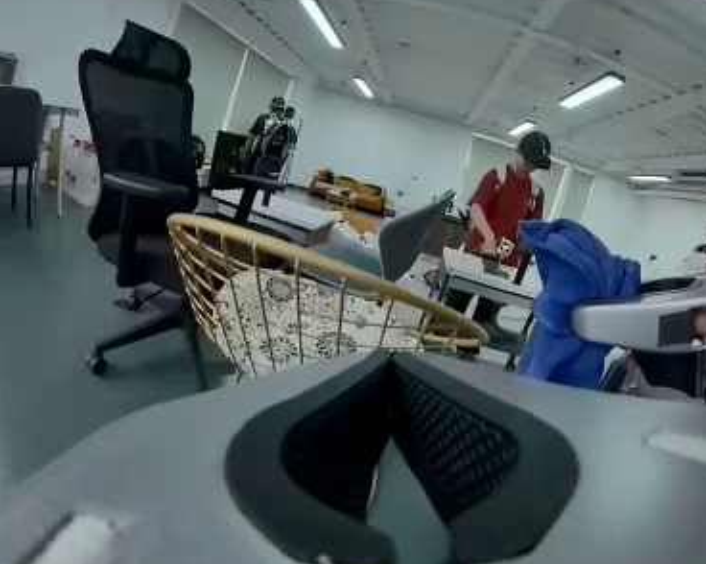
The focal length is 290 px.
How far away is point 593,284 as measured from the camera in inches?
6.12

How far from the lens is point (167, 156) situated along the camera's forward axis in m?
0.90

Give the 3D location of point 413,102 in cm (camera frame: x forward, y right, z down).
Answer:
(402.7, 95.5, -288.4)

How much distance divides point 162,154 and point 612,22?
310.4cm

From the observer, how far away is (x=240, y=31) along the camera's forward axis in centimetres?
304.6

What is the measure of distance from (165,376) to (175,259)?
0.48 metres

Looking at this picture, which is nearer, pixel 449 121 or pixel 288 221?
pixel 288 221

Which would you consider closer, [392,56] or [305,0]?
[305,0]

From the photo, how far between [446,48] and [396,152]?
1.85 meters

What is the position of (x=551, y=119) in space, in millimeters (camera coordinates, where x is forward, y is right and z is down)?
(3666, 3327, -2585)

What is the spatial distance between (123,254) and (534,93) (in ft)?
15.23

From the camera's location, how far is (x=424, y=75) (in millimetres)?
3700

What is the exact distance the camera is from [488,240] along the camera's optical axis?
1442mm

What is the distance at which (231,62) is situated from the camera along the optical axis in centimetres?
336.3

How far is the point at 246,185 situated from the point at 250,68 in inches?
166.15

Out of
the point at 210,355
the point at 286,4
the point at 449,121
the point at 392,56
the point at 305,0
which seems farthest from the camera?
the point at 449,121

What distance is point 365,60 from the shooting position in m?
3.67

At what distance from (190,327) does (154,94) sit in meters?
0.83

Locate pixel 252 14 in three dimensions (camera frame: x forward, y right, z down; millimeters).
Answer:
(2934, -1564, -3662)

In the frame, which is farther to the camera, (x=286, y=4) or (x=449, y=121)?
(x=449, y=121)

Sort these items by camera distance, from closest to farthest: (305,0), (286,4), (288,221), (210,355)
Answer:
(210,355), (288,221), (305,0), (286,4)

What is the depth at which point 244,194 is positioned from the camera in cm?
108.1

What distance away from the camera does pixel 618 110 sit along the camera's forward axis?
7.930ft
